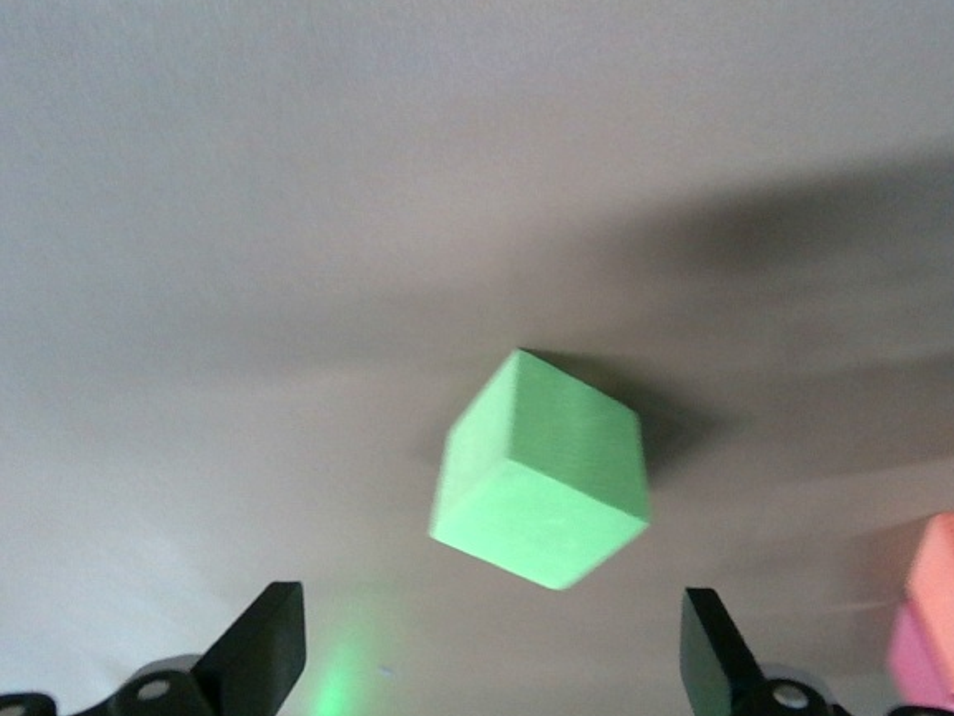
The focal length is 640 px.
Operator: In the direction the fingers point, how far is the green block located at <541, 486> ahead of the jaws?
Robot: around 5.9 cm
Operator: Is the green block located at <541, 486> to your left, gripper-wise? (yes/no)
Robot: no
